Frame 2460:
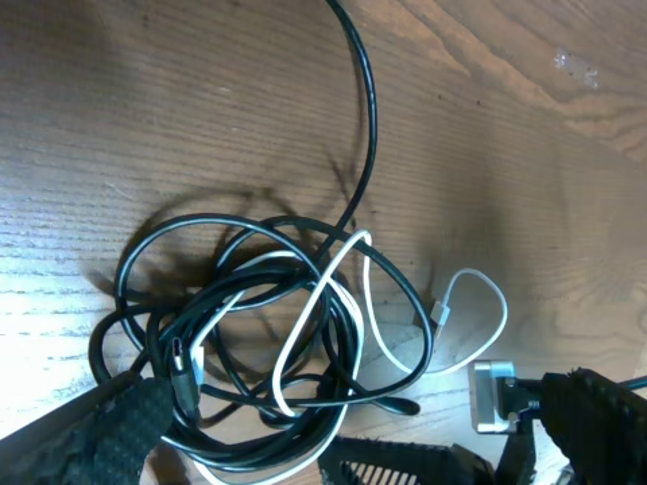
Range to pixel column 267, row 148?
About 217 millimeters.
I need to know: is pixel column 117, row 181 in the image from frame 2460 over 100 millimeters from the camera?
Yes.
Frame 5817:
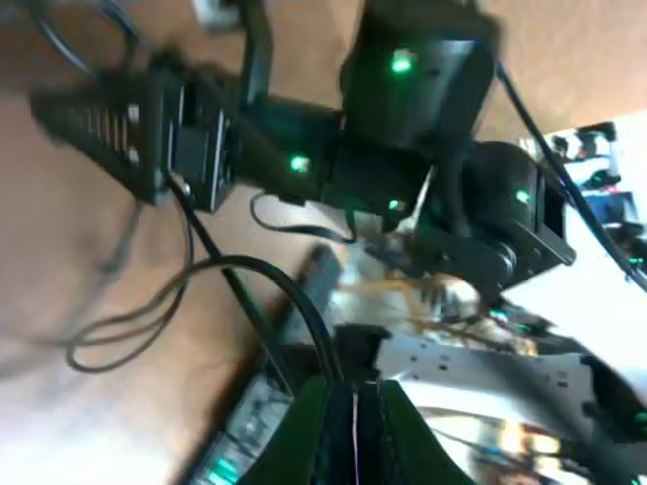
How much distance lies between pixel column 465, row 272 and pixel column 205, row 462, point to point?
About 362 millimeters.
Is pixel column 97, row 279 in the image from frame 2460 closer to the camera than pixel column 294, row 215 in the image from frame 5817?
Yes.
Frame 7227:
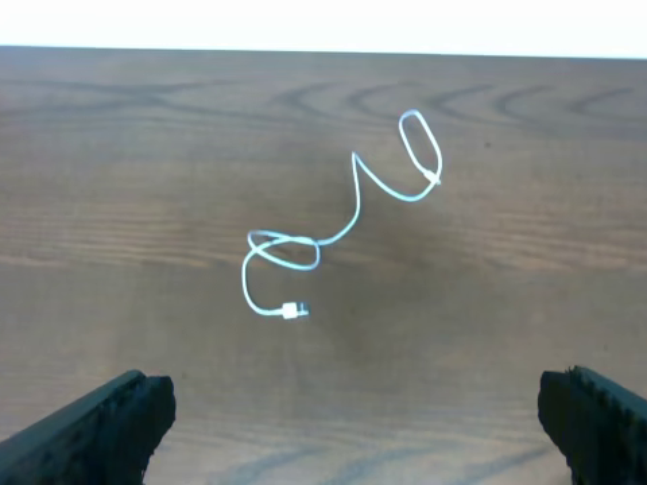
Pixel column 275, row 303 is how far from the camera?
About 465 millimeters.
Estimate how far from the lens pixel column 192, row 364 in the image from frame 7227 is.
About 440 millimeters.
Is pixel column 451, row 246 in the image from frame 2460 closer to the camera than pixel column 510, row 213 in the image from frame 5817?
No.
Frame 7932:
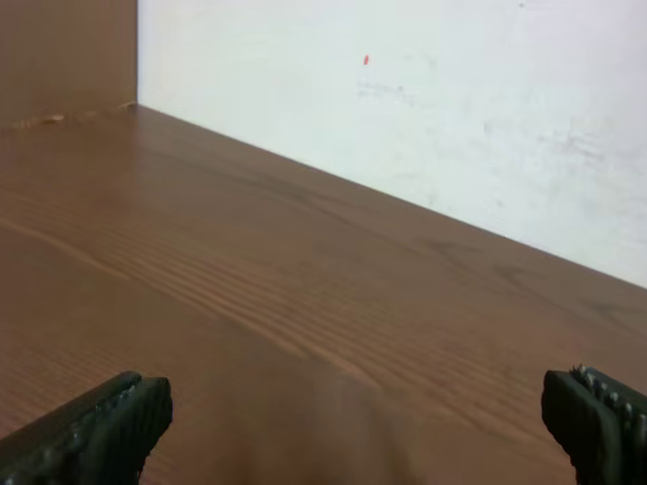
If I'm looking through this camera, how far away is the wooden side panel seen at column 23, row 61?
About 535 millimeters.
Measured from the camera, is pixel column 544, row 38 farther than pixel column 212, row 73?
No.
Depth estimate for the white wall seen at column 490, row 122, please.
About 539 millimeters.
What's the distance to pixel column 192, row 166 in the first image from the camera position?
About 199 millimeters.
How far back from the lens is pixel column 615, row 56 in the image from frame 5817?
About 662 millimeters.
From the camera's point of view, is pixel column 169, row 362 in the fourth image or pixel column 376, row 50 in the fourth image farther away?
Pixel column 376, row 50 in the fourth image.
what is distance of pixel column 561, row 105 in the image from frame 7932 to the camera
About 502 millimeters.
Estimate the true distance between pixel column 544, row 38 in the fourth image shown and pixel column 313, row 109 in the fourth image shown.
About 304 millimeters.
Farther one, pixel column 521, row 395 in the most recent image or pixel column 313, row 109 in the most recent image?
Pixel column 313, row 109 in the most recent image.
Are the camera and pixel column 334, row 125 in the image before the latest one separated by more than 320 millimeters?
Yes.
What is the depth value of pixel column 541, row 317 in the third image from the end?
About 257 millimeters.
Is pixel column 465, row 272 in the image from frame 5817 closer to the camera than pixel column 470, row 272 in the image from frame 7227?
Yes.
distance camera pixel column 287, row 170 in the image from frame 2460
About 226 millimeters.
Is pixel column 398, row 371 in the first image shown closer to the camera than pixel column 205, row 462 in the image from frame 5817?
Yes.
